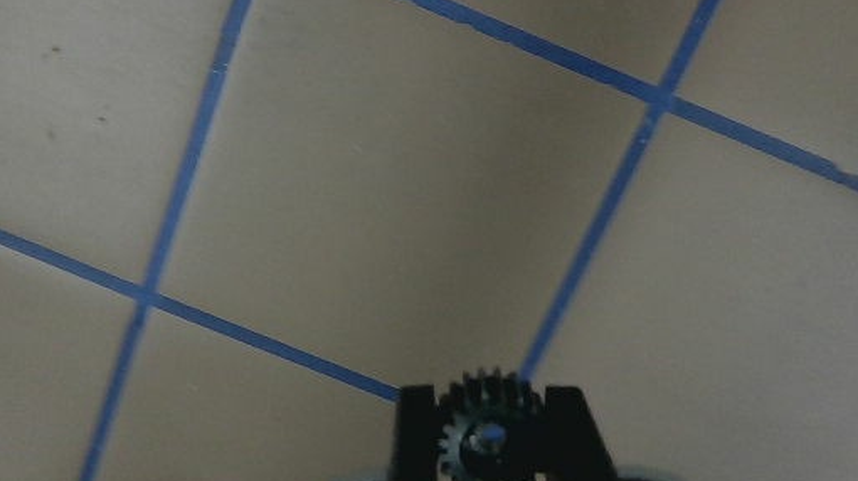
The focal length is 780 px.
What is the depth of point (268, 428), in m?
0.519
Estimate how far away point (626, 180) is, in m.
0.457
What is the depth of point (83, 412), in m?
0.526
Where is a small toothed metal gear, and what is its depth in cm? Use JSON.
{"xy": [490, 411], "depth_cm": 14.5}
